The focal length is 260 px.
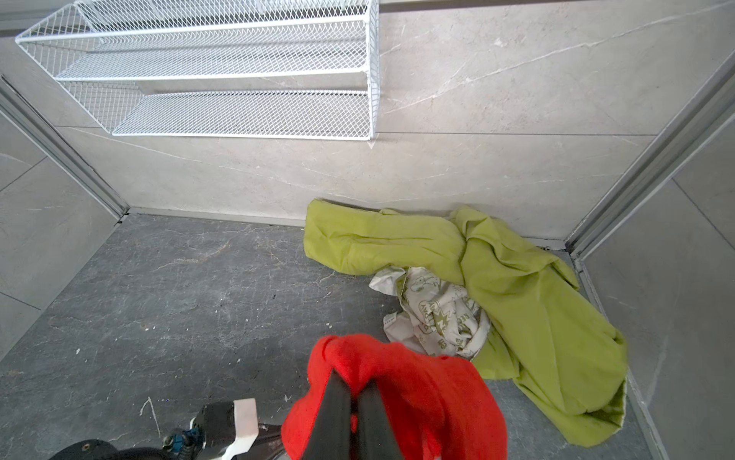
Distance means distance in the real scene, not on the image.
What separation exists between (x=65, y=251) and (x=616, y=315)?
48.65 inches

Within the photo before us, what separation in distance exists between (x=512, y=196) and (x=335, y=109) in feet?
1.260

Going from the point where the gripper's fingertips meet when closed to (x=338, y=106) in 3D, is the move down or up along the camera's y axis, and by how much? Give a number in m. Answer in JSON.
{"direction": "up", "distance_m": 0.225}

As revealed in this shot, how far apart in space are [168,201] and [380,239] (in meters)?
0.604

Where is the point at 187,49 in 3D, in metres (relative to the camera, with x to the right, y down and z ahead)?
(-0.219, -0.225, 0.345)

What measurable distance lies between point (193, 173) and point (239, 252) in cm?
21.0

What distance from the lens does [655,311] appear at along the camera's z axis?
0.415 meters

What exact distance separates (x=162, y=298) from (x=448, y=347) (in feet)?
1.890

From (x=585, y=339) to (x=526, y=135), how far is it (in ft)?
0.993

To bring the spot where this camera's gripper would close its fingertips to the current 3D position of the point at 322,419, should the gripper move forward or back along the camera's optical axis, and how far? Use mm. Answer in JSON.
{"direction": "back", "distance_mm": 26}

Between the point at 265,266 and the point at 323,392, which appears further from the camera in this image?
the point at 265,266

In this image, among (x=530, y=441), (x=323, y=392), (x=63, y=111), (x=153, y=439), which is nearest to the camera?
(x=323, y=392)

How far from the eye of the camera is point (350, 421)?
70 millimetres

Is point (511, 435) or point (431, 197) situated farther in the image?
point (431, 197)

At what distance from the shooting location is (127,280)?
1.934 feet

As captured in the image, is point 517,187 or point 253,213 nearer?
point 517,187

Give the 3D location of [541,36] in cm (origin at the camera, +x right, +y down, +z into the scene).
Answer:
(24.0, -22.8, 32.6)

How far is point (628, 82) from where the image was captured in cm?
34.8

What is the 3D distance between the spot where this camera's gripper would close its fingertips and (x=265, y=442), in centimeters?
27.4

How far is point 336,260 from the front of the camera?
1.712 feet

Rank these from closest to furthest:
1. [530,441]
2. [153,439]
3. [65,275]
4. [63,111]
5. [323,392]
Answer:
[323,392] → [530,441] → [153,439] → [63,111] → [65,275]

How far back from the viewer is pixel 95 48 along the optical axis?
0.384 m

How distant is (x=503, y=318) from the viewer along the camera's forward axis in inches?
13.59

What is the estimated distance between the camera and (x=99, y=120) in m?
0.398

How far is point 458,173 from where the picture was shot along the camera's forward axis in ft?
1.622

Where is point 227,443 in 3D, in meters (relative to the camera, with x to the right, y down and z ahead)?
(-0.103, 0.166, 0.214)

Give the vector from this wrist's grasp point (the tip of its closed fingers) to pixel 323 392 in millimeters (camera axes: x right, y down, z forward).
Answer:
(-8, -2, -13)
